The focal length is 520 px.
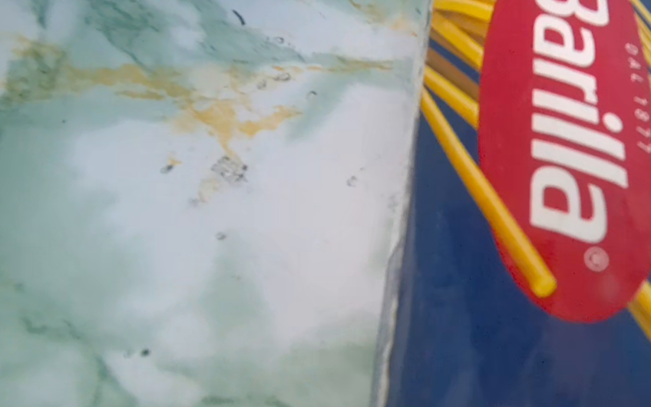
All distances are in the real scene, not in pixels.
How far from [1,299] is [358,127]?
0.086m

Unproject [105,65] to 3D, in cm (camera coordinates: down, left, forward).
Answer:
(-3.7, 5.7, 18.1)

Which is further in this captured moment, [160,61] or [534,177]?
[160,61]

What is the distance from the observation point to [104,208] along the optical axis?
0.512ft

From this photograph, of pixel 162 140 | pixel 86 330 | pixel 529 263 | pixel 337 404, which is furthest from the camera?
pixel 162 140

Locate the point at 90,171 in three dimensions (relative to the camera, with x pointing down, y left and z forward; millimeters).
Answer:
(-8, 54, 163)

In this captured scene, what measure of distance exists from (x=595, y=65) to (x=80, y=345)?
12.3cm

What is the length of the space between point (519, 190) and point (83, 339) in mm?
104

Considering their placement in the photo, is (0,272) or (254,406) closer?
(254,406)

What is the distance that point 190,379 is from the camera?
0.128 meters

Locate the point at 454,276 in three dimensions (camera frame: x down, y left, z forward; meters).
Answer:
(0.010, -0.019, 0.076)

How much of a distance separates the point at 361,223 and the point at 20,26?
0.405 ft

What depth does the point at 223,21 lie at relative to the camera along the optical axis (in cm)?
18.0

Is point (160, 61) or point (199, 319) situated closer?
point (199, 319)

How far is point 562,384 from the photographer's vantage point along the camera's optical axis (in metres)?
0.063

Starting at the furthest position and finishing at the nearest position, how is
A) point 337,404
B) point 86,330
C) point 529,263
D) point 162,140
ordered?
point 162,140 > point 86,330 > point 337,404 > point 529,263

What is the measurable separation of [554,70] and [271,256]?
0.079m

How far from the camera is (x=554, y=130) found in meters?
0.083

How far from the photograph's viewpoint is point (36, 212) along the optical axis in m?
0.160

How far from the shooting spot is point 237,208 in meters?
0.146

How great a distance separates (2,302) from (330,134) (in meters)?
0.079

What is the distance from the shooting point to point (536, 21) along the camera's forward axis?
0.314ft

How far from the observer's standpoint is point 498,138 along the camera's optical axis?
0.278 ft
